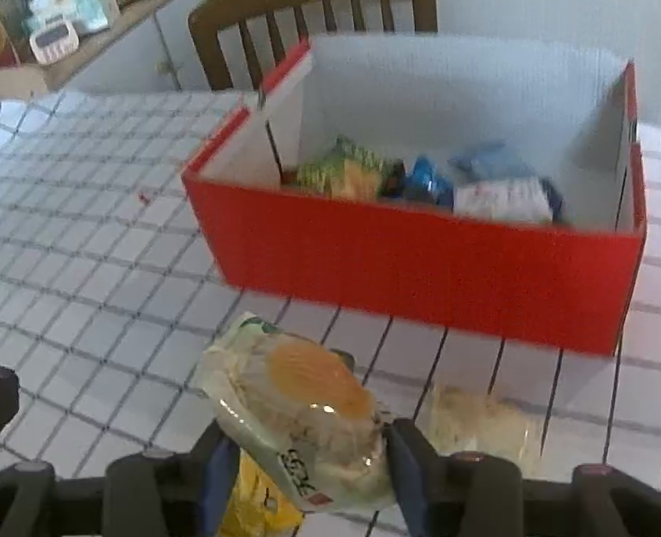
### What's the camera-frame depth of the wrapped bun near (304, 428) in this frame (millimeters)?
approximately 127 mm

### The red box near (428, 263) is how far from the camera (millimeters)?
approximately 325 mm

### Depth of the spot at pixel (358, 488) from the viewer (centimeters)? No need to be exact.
approximately 13 cm

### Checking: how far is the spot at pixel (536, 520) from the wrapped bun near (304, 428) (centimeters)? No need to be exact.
approximately 6 cm

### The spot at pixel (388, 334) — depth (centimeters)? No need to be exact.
approximately 38 cm

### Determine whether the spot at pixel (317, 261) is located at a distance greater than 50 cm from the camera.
no

